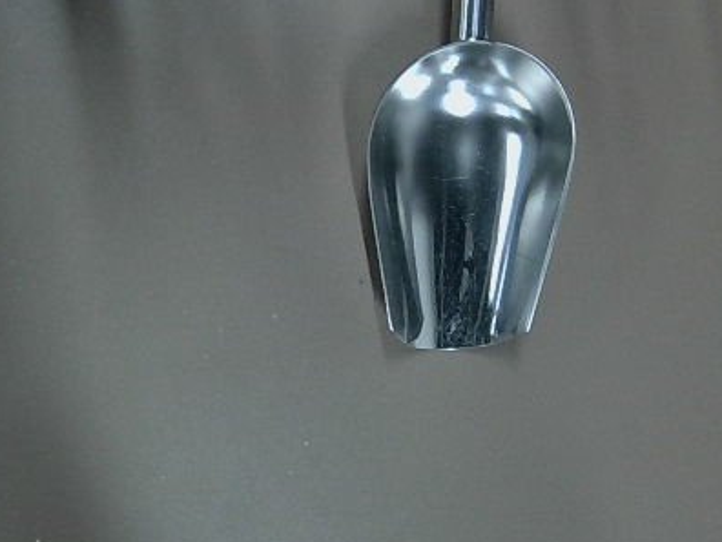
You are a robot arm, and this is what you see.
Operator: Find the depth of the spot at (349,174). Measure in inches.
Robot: about 16.3 in
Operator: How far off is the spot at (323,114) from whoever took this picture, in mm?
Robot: about 409 mm
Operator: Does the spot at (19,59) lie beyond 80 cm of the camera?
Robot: nope
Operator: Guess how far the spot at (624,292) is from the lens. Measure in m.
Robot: about 0.443 m
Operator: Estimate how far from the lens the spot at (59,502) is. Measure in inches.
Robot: about 15.3 in
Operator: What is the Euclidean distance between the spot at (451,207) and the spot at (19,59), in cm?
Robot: about 21.2 cm
